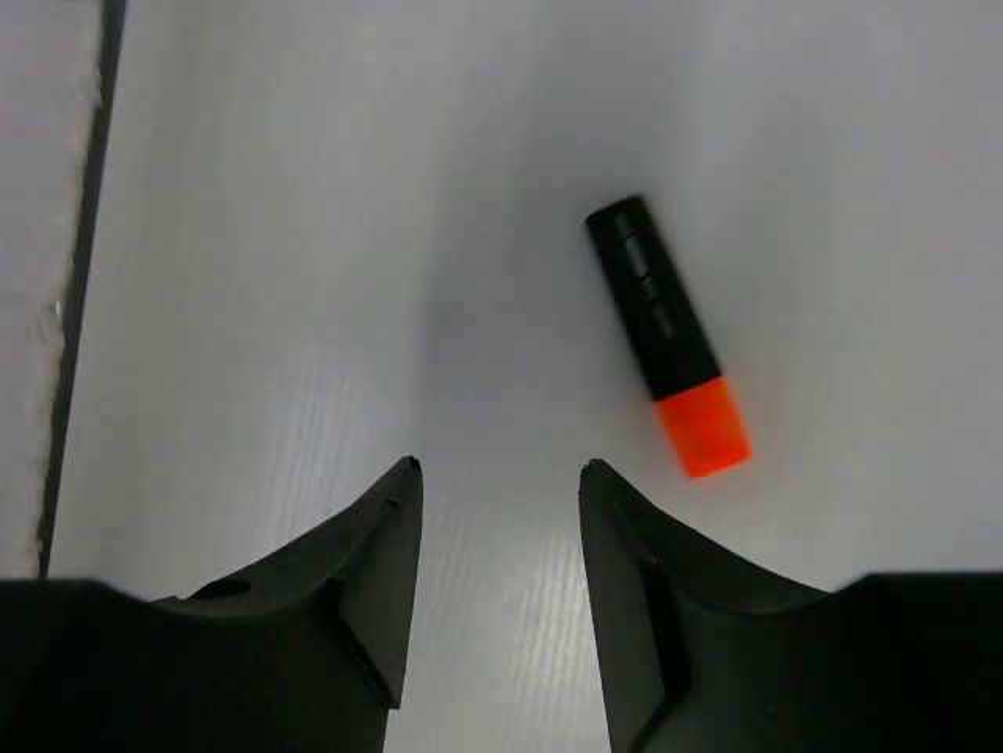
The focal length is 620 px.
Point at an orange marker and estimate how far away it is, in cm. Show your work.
Pixel: (695, 403)
Opposite edges: (616, 203), (720, 469)
Size in pixels = sqrt((720 - 616)**2 + (469 - 203)**2) = 286 px
True size ~ 10.4 cm
Distance from the camera = focal length * true size / size in pixels = 620 * 10.4 / 286 = 22.5 cm
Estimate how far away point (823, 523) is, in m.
0.23
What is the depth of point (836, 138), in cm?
22.2
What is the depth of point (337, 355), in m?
0.25
